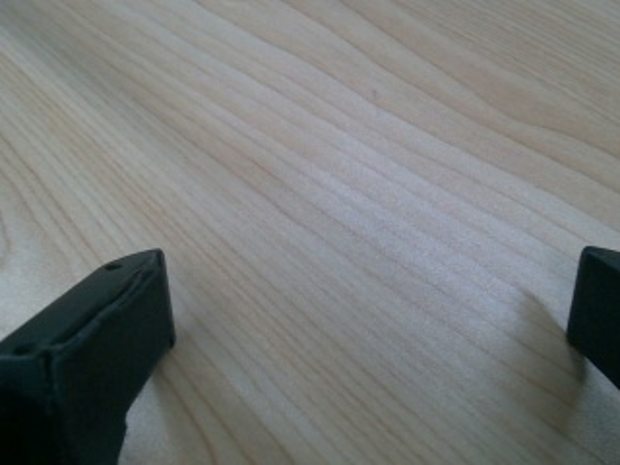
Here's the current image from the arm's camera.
1. Guess how far the point at (57, 49) is from the lens.
About 0.139 m from the camera.
2. So how far is the bare wooden table at (361, 146) from the point at (514, 101)?
Somewhere around 0.050 m.
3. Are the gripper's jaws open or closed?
open
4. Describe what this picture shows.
Two black gripper fingers are seen at the lower left and right edges, above an empty, light wood-grain surface.
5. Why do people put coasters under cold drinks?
Coasters catch the moisture that drips off the glass so it doesn't mark the furniture.
6. From the camera, how far is the bare wooden table at (361, 146)?
0.119 m from the camera.
7. What distance is the point at (392, 37) from the camera at?
Maybe 0.137 m.
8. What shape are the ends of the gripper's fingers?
blocky with slightly rounded corners
